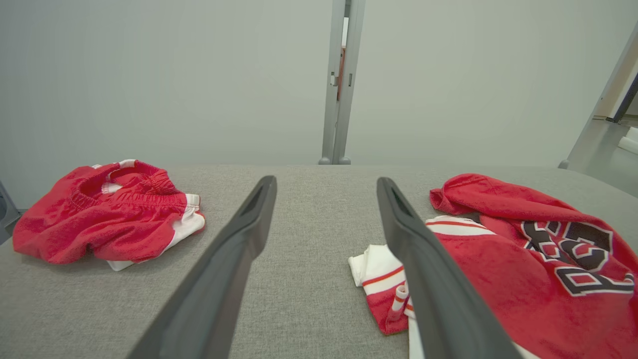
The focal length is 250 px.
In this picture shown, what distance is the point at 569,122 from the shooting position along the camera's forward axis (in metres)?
0.86

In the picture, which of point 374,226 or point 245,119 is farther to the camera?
point 245,119

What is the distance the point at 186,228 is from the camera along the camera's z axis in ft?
0.83

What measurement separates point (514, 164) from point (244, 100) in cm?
99.5

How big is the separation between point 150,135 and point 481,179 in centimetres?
78.0

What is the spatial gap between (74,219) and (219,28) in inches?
21.00

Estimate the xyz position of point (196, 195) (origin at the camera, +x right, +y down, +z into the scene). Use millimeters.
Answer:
(-148, 28, 294)

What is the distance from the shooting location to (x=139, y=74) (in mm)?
597

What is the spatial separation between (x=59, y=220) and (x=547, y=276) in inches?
18.61

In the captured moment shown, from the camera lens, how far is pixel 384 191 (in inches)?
3.77

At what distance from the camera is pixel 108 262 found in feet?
0.75

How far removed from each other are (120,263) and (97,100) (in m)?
0.61

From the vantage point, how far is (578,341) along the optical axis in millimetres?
172

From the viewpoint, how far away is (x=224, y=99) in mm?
657

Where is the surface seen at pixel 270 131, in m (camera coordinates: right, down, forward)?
(-0.140, -0.120, 0.718)

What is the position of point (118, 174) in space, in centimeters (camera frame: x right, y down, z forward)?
(-25.0, 0.3, 29.8)

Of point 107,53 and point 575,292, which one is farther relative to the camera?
point 107,53

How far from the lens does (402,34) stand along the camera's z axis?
64.5cm

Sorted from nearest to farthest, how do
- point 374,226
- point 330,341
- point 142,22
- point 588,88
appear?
point 330,341
point 374,226
point 142,22
point 588,88

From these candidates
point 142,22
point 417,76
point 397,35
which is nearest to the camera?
point 142,22

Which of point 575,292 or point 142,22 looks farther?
point 142,22

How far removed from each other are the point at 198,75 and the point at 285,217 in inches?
20.32

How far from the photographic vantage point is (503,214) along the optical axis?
0.936ft
